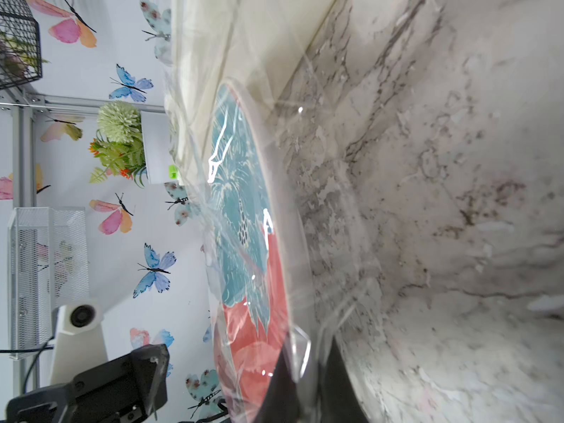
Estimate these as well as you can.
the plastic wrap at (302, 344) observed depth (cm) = 7.6
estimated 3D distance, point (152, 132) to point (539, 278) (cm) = 49.7
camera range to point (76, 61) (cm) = 60.1
